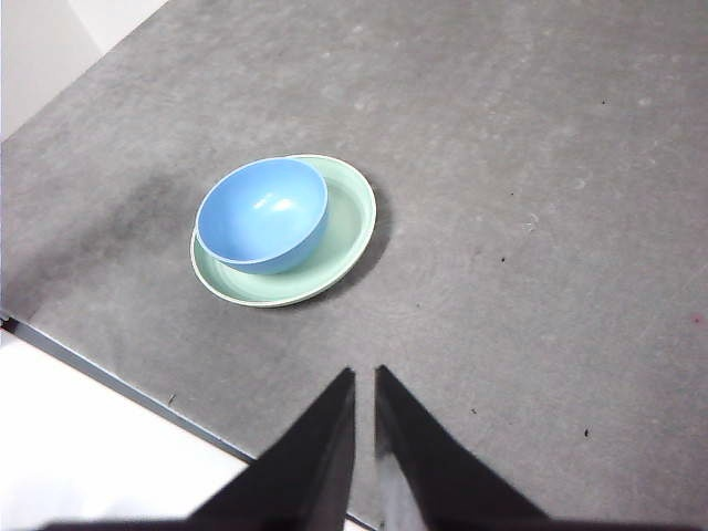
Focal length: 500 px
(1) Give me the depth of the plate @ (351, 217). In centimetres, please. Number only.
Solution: 51.9
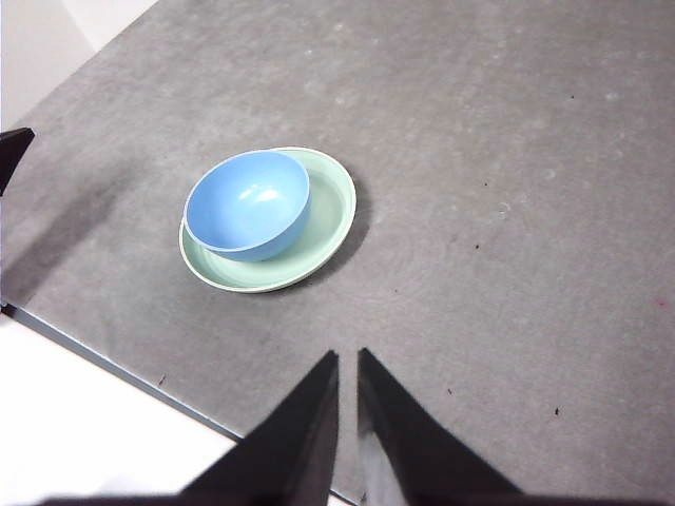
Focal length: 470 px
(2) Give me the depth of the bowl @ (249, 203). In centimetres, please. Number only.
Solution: 54.0
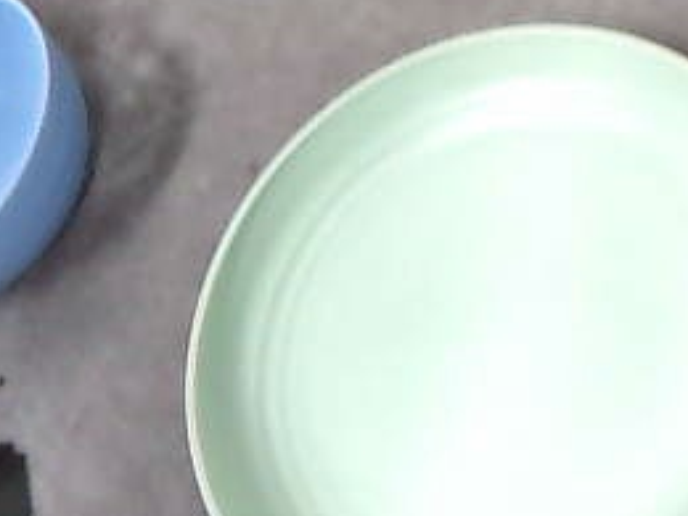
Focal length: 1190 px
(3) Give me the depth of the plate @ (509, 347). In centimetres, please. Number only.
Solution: 36.3
